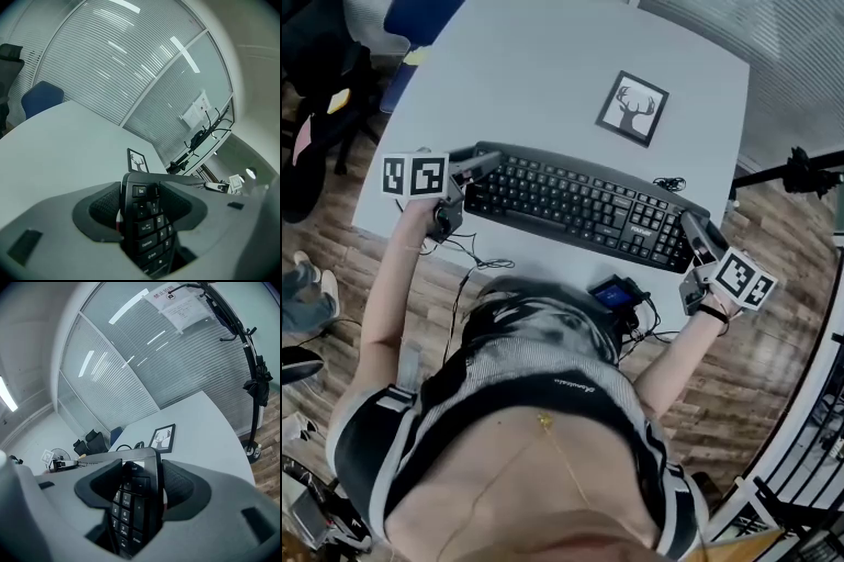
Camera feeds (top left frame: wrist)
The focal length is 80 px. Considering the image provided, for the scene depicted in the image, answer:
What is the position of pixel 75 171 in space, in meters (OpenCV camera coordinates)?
(-0.230, 0.115, 0.239)

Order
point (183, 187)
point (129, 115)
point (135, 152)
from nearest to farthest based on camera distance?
point (183, 187)
point (135, 152)
point (129, 115)

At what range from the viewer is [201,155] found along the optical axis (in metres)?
1.638

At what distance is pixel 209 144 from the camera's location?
1.482m

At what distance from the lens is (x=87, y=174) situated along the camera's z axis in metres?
0.266

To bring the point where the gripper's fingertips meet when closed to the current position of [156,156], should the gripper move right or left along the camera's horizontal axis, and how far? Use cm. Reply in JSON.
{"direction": "right", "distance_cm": 16.2}

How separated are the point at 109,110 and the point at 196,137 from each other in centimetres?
101.2

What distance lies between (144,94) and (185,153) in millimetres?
821

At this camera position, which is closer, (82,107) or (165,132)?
(82,107)

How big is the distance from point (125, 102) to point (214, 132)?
1720 millimetres

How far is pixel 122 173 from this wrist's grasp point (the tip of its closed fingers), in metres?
0.312

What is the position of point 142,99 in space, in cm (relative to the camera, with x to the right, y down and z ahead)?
(1.8, -37.8, 72.6)

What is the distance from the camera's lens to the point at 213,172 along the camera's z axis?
3.934 m

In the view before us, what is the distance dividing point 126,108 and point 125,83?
0.228 m

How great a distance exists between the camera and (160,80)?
67.6cm

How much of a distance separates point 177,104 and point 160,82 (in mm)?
311

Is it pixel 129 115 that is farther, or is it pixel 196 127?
pixel 196 127

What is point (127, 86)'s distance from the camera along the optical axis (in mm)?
653

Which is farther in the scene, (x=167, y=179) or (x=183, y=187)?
(x=167, y=179)

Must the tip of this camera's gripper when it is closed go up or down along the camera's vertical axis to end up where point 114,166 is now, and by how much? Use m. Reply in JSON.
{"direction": "down", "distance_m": 0.080}

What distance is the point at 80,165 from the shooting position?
0.269 meters

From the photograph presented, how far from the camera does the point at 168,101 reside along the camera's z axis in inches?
31.72

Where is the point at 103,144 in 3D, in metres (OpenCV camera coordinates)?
(-0.213, 0.027, 0.457)

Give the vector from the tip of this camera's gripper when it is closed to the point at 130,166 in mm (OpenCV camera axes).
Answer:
(-61, 97, 339)

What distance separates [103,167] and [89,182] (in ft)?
0.312

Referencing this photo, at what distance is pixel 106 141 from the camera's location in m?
0.498

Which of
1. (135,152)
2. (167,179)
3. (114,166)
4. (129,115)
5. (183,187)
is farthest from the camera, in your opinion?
(129,115)
